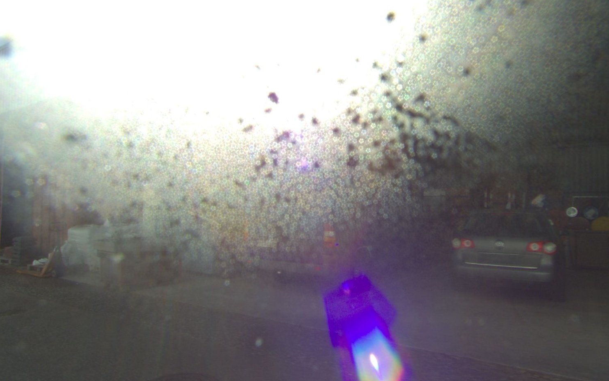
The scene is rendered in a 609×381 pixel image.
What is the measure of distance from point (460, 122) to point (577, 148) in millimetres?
5286

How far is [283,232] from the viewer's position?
22.3 feet

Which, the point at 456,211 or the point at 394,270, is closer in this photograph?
the point at 394,270

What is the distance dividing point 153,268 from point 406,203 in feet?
17.9

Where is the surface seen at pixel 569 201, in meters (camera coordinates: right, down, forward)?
(9.58, 0.37, 14.17)

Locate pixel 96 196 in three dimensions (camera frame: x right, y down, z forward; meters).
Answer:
(-5.52, 0.15, 10.91)

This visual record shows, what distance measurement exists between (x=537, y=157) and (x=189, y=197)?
13973mm

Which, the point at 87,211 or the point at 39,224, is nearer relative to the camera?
the point at 87,211

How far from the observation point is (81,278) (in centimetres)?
853

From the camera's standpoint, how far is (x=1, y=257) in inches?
422

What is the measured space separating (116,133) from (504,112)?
17395 mm

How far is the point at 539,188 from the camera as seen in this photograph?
1514 cm

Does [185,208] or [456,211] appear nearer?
[185,208]

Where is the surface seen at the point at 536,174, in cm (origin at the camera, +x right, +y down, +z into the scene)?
(896, -58, 1519)

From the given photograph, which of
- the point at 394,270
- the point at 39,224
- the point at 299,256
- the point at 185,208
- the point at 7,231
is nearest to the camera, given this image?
the point at 299,256

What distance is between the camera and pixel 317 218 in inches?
254

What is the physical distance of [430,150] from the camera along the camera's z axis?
1863 centimetres

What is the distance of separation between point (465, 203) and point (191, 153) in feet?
50.7

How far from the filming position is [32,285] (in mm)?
7788

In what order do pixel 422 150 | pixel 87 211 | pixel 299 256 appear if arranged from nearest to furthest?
pixel 299 256
pixel 87 211
pixel 422 150

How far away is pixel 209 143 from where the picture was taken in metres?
20.7

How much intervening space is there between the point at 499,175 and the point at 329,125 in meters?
7.01

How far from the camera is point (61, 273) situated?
28.9 ft
